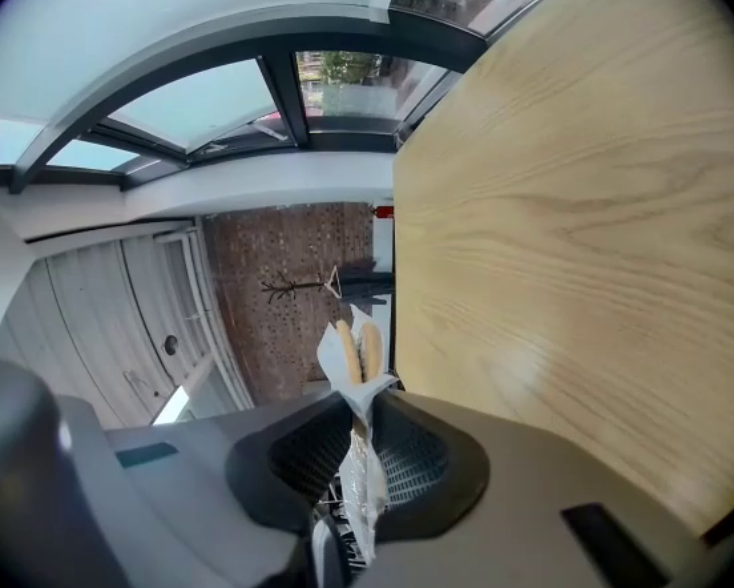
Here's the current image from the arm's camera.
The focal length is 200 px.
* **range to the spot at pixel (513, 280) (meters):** 0.17
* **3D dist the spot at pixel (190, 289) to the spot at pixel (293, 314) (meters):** 1.55
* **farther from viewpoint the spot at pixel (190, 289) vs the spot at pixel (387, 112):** spot at pixel (190, 289)
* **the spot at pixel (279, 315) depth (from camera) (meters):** 2.72
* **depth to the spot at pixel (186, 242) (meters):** 1.77
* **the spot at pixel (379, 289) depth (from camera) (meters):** 2.49
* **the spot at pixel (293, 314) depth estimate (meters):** 2.75
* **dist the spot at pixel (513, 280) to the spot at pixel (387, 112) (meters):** 1.51
